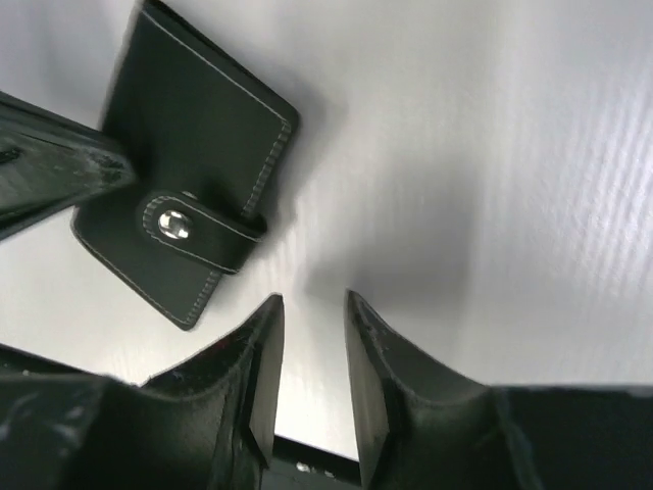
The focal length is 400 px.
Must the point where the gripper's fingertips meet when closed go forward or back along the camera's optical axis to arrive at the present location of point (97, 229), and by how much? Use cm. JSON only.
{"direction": "forward", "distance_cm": 2.1}

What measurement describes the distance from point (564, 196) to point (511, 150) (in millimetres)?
20

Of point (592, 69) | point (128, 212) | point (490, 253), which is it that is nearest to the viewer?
point (592, 69)

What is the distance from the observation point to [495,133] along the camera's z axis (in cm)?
11.8

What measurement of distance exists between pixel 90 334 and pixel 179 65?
17.0cm

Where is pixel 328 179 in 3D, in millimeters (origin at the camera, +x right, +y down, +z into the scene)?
(1, -25, 144)

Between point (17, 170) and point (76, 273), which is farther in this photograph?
point (76, 273)

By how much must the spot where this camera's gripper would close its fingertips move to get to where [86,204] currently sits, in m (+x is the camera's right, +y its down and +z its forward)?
(-0.099, -0.039, 0.020)

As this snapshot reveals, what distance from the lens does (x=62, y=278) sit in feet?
0.74

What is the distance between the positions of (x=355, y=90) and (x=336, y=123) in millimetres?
12

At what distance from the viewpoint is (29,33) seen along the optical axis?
0.18 m

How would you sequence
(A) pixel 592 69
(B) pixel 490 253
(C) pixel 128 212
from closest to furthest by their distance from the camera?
(A) pixel 592 69, (B) pixel 490 253, (C) pixel 128 212

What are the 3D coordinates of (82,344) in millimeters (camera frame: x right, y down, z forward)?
(-146, 58, 237)

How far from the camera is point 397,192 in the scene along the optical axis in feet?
0.44

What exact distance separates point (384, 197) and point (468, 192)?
2.8 centimetres

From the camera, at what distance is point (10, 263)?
24.4 centimetres

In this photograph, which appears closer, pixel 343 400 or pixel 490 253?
pixel 490 253

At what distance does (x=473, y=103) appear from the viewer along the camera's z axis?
0.389 feet

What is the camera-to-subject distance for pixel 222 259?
148mm

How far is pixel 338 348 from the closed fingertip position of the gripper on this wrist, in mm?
26

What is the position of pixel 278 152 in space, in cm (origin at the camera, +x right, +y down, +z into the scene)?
(-1.6, -3.2, 13.5)

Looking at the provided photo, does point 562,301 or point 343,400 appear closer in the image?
point 562,301

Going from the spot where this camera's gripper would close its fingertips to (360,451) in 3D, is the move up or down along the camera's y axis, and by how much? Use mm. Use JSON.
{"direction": "down", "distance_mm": 37}

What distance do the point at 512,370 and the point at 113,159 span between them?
0.16m

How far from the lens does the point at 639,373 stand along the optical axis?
120mm

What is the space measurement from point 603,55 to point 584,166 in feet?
0.09

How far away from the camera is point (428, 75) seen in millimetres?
122
